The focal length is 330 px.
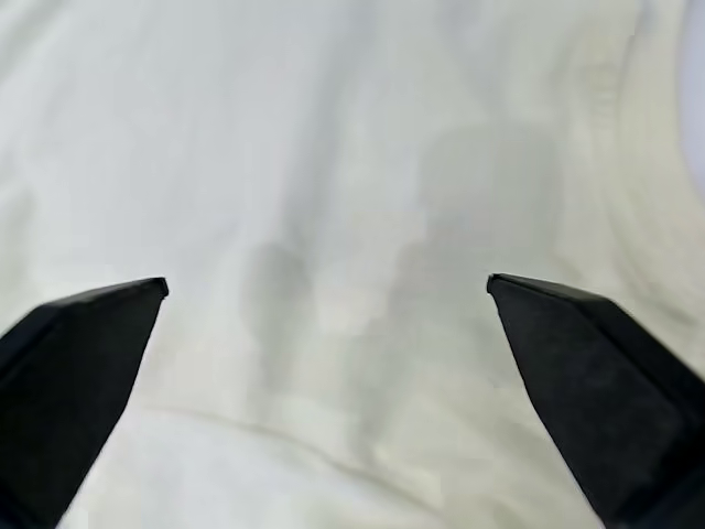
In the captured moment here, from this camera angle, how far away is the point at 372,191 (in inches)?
5.97

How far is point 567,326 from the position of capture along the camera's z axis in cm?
6.7

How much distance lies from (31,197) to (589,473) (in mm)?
269

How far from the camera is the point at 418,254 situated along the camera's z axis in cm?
14.6

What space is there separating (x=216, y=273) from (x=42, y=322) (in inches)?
3.87

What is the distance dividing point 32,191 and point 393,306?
0.211 metres

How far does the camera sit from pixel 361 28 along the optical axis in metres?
0.158

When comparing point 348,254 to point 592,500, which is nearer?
point 592,500

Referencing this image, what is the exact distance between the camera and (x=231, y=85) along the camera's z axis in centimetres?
16.8

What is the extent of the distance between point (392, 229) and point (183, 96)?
13.0 cm

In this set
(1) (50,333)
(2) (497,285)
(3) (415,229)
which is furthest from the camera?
(3) (415,229)

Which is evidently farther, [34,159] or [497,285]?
[34,159]

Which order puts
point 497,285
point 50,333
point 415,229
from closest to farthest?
1. point 50,333
2. point 497,285
3. point 415,229

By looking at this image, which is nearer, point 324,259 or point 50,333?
point 50,333

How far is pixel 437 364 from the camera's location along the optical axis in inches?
5.55

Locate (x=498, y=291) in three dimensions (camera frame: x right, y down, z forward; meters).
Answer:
(0.041, 0.003, 0.095)

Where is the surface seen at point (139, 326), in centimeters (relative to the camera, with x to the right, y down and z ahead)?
(-5.6, 1.2, 8.8)

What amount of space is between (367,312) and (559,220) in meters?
0.087

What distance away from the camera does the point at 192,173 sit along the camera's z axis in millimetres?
167

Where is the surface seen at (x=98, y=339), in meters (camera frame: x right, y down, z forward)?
(-0.055, 0.013, 0.073)

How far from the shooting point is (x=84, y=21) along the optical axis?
0.642 ft

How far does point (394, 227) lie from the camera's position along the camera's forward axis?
0.149 m
